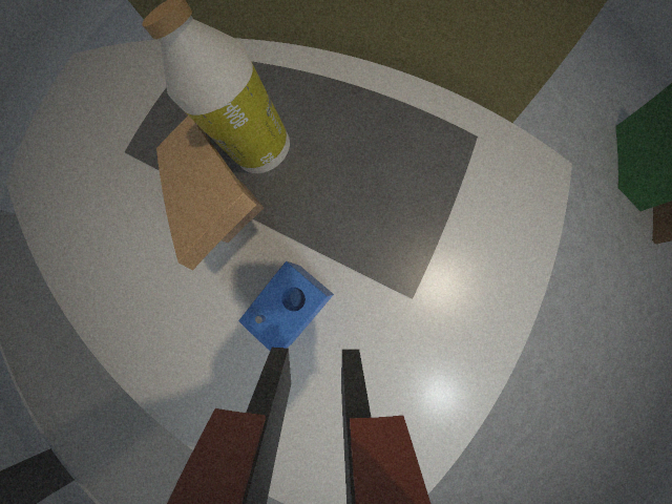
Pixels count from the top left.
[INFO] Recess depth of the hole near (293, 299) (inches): 1.0
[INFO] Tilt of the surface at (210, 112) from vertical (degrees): 0
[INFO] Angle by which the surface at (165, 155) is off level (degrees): 24
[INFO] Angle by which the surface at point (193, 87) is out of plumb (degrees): 27
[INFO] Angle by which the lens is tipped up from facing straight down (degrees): 9
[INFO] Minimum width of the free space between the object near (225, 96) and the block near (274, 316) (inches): 4.3
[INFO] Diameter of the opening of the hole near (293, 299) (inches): 0.8
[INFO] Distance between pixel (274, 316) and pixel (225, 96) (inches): 6.8
